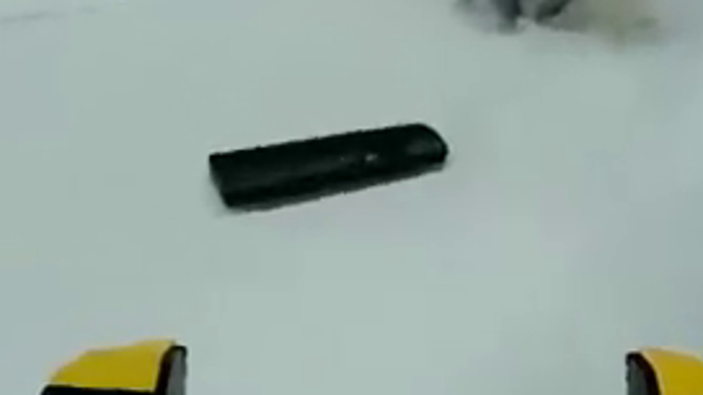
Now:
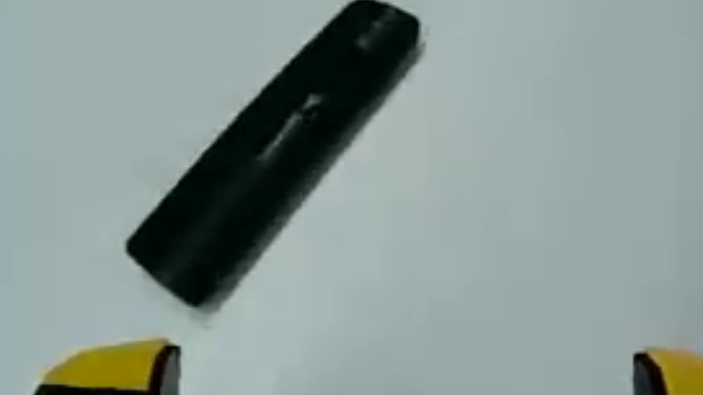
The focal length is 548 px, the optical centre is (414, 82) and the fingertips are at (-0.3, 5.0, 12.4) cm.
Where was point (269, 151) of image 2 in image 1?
[325, 162]
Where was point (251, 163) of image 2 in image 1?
[311, 162]
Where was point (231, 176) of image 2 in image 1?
[296, 160]
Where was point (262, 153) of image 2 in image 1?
[322, 163]
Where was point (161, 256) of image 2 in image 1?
[229, 171]
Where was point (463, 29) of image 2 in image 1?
[479, 175]
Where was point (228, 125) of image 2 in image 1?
[310, 138]
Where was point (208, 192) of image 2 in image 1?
[279, 161]
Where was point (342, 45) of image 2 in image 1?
[398, 141]
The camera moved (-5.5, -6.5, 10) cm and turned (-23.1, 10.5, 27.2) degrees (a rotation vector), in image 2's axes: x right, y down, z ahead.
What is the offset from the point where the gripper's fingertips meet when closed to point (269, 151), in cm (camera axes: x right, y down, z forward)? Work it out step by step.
Match in image 1: (325, 162)
Lens distortion: small
With the camera's turn undone = (325, 162) rotated by (23.1, -10.5, -27.2) degrees = (215, 3)
Disparity in y = 3 - 151 = -148 px
Pixels from centre = 3 - 82 = -79 px
Depth = (focal length × move down - pixels from centre × move ahead) / disparity = (548 × (-6.5) - (-79) × 10) / (-148) = (-3562 - (-790)) / (-148) = -2772 / (-148) = 18.7 cm
Right of the camera ≈ -5.1 cm
Down from the camera ≈ 2.4 cm
From the fingertips = (right, down, depth) - fingertips = (-5.1, 2.4, 18.7) - (-0.3, 5.0, 12.4) = (-4.8, -2.6, 6.3) cm
Between the fingers? no
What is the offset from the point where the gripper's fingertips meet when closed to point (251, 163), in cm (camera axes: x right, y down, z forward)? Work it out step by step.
Match in image 1: (311, 162)
Lens distortion: small
With the camera's turn undone = (311, 162) rotated by (23.1, -10.5, -27.2) degrees = (202, 10)
Disparity in y = 10 - 163 = -153 px
Pixels from centre = 10 - 82 = -72 px
Depth = (focal length × move down - pixels from centre × move ahead) / disparity = (548 × (-6.5) - (-72) × 10) / (-153) = (-3562 - (-720)) / (-153) = -2842 / (-153) = 18.6 cm
Right of the camera ≈ -5.7 cm
Down from the camera ≈ 2.9 cm
From the fingertips = (right, down, depth) - fingertips = (-5.7, 2.9, 18.6) - (-0.3, 5.0, 12.4) = (-5.4, -2.1, 6.2) cm
Between the fingers? no
